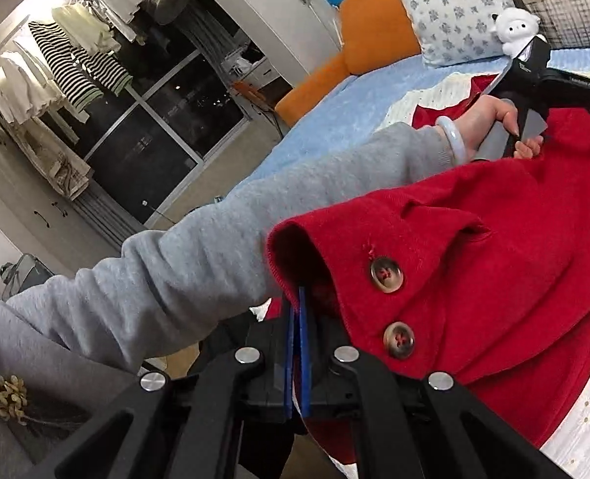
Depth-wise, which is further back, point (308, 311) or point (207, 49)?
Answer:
Point (207, 49).
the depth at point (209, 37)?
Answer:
8.0 feet.
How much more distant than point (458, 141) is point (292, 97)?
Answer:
3.3 feet.
